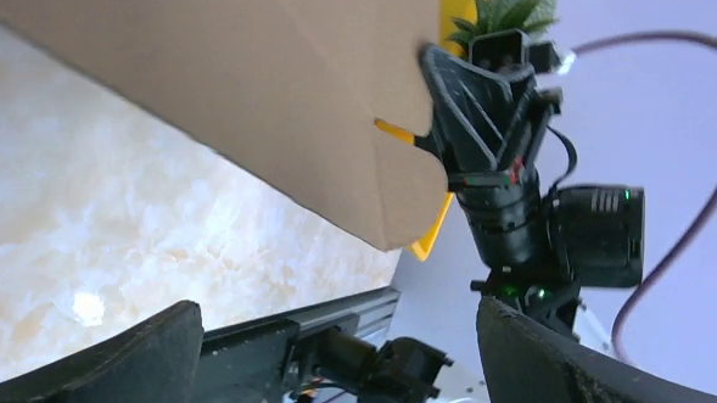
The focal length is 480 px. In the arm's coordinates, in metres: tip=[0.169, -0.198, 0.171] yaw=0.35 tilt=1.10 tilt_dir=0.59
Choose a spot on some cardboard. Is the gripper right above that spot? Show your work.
Cardboard: at (272, 57)
Where the gripper would land: (25, 193)
Offset right in the picture ~ 0.033 m
Offset up in the picture ~ 0.062 m
Picture right, in the arm's axes = (cos(yaw), sin(yaw)) = (cos(0.35), sin(0.35)) = (0.939, 0.343)
Picture up, in the arm's axes = (-sin(yaw), cos(yaw)) = (-0.343, 0.939)
Move = offset right * picture right + offset up * picture up = 0.033 * (0.939, 0.343) + 0.062 * (-0.343, 0.939) = (0.010, 0.070) m
New position = tip + move = (0.169, -0.198) + (0.010, 0.070) = (0.179, -0.128) m
Distance to move = sqrt(0.010**2 + 0.070**2) = 0.071 m
Lined up (within 0.02 m)? 0.071 >= 0.02, so no
